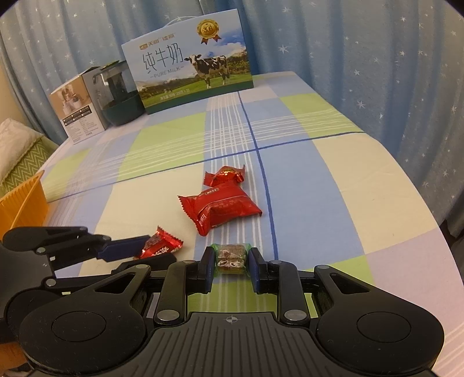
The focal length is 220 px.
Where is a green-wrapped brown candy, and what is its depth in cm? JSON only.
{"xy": [231, 258], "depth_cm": 12.7}
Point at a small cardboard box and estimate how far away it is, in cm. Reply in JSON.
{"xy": [78, 113], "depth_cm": 45.4}
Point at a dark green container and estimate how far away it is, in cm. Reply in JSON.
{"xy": [119, 93], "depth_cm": 45.3}
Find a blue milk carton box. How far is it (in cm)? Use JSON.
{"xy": [191, 72], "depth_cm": 42.6}
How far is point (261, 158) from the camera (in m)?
0.264
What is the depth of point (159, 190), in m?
0.264
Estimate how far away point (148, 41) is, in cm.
36.1
